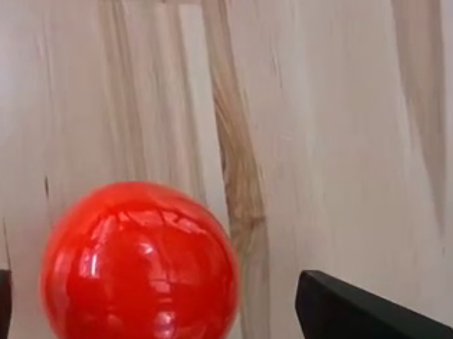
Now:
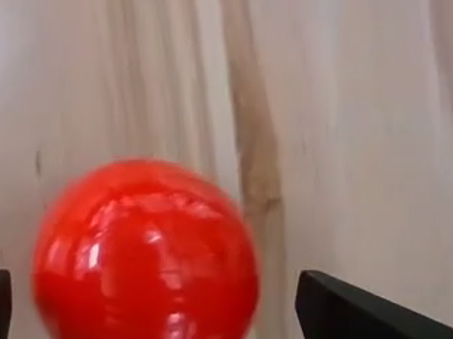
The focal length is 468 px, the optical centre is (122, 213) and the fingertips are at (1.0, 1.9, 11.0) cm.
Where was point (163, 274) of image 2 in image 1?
[155, 281]
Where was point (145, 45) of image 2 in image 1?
[140, 82]
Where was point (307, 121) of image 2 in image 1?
[286, 147]
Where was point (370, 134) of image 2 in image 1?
[345, 158]
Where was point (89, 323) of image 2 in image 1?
[91, 325]
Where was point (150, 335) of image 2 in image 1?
[143, 334]
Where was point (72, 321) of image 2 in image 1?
[76, 322]
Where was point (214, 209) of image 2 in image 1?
[200, 225]
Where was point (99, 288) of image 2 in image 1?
[99, 293]
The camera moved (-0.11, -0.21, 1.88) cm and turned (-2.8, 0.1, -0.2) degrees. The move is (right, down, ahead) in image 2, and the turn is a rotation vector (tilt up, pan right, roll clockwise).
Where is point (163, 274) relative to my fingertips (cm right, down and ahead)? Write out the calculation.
In image 1: (155, 281)
Lens distortion: small
With the camera's turn undone = (155, 281) rotated by (2.8, -0.1, 0.2) degrees = (154, 258)
Parallax in y = 258 − 274 = -16 px
Pixels from centre = 258 − 213 = 45 px
Depth = (focal length × move down − pixels from centre × move ahead) / parallax = (468 × (-0.21) − 45 × 1.88) / (-16) = (-98.28 − 84.6) / (-16) = -182.88 / (-16) = 11.4 cm
Right of the camera = (x − centre x) × depth / focal length = (163 − 122) × 11.4 / 468 = 1.0 cm
Down from the camera = (y − centre y) × depth / focal length = (274 − 213) × 11.4 / 468 = 1.5 cm
Offset = (right, down, depth) − fingertips = (1.0, 1.5, 11.4) − (1.0, 1.9, 11.0) = (0.0, -0.4, 0.4) cm
Is that point where the fingertips would close? maybe
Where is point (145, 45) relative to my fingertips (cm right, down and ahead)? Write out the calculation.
In image 1: (140, 82)
Lens distortion: small
With the camera's turn undone = (140, 82) rotated by (2.8, -0.1, 0.2) degrees = (140, 57)
Parallax in y = 57 − 45 = 12 px
Pixels from centre = 57 − 213 = -156 px
Depth = (focal length × move down − pixels from centre × move ahead) / parallax = (468 × (-0.21) − (-156) × 1.88) / 12 = (-98.28 − (-293.28)) / 12 = 195 / 12 = 16.2 cm
Right of the camera = (x − centre x) × depth / focal length = (145 − 122) × 16.2 / 468 = 0.8 cm
Down from the camera = (y − centre y) × depth / focal length = (45 − 213) × 16.2 / 468 = -5.8 cm
Offset = (right, down, depth) − fingertips = (0.8, -5.8, 16.2) − (1.0, 1.9, 11.0) = (-0.2, -7.7, 5.2) cm
Is that point where the fingertips would close? no
